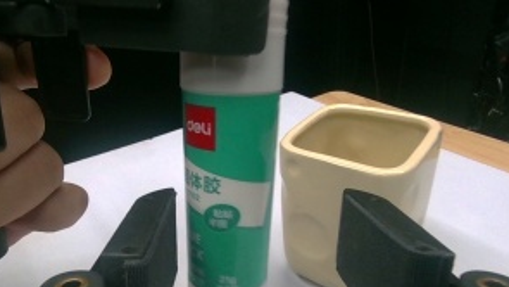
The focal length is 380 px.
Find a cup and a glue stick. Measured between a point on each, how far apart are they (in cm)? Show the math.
Cup: pixel (361, 147), depth ≈ 27.6 cm
Glue stick: pixel (232, 85), depth ≈ 6.8 cm
Offset across the image ≈ 10.4 cm
Depth offset = 27.6 - 6.8 = 20.8 cm
Straight-line distance = sqrt(offset across the image^2 + depth offset^2) = sqrt(10.4^2 + 20.8^2) = 23.3 cm
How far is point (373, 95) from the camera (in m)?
1.492
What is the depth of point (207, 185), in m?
0.078
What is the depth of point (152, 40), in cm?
6.2
